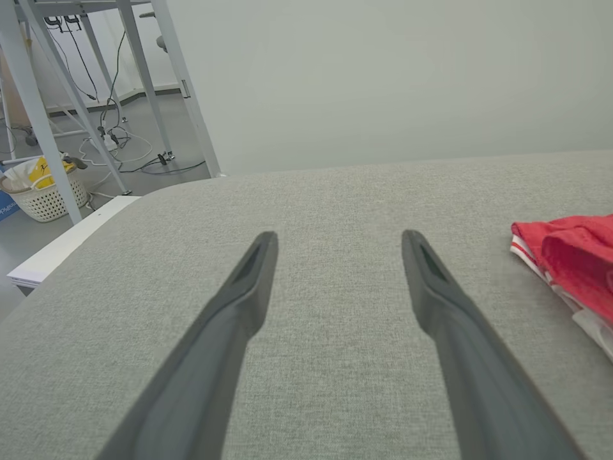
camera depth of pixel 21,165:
1.285 m
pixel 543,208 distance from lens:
0.282 m
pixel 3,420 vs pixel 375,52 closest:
Pixel 3,420
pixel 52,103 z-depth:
2.623 m
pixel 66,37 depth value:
2.329 m
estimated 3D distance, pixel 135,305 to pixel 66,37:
3.053 m
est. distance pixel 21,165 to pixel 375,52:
1.483 m
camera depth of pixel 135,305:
0.277 m
